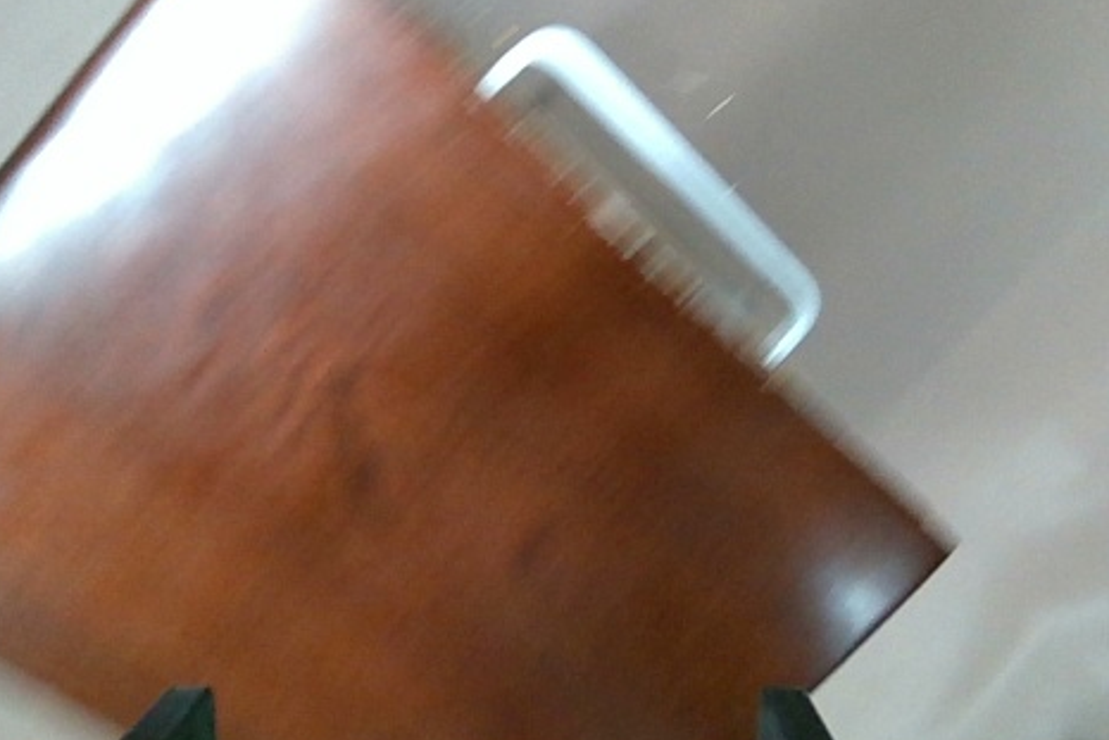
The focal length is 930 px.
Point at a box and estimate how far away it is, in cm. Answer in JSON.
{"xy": [372, 469], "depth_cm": 31.3}
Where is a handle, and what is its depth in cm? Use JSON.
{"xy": [662, 198], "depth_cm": 37.4}
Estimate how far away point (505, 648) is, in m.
0.343
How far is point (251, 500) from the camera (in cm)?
31.0
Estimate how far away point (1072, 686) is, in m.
0.672
